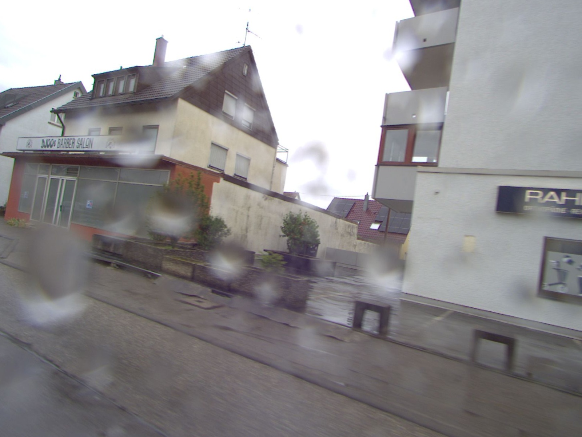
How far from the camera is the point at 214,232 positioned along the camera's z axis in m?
12.9

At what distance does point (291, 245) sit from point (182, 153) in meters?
6.29

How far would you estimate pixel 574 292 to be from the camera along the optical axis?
26.7ft

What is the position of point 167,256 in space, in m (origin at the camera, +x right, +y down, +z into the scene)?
(-2.86, 0.85, 8.22)

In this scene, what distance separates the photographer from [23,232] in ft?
45.4

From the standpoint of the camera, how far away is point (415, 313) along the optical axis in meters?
9.61

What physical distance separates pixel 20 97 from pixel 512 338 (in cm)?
3501

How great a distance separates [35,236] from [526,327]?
627 inches

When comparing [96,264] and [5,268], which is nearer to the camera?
[5,268]

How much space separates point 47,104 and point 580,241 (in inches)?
1262

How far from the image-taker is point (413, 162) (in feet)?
42.9

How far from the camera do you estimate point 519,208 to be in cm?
862

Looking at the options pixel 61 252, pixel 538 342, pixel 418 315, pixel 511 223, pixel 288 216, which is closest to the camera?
pixel 538 342

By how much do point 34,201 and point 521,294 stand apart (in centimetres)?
1990

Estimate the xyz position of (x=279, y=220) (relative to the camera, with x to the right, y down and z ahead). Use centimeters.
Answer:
(-58, 11, 1777)

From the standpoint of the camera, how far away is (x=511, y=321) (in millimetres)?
8548

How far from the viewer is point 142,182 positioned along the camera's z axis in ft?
43.1

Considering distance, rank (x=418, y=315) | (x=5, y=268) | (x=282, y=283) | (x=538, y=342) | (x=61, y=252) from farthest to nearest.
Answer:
(x=61, y=252) → (x=418, y=315) → (x=538, y=342) → (x=5, y=268) → (x=282, y=283)

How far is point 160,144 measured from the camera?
15.9 metres

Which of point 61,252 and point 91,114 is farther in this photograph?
point 91,114

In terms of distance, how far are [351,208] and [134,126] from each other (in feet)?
116

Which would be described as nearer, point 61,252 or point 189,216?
point 189,216

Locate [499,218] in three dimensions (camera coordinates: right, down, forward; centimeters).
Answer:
(515, 0, 898)
